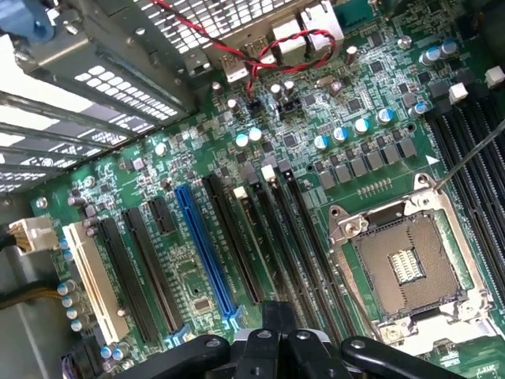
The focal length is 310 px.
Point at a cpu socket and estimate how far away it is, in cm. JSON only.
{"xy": [406, 261], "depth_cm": 19.5}
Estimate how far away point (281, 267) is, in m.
0.204
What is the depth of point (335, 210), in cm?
20.2
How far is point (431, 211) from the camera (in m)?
0.189
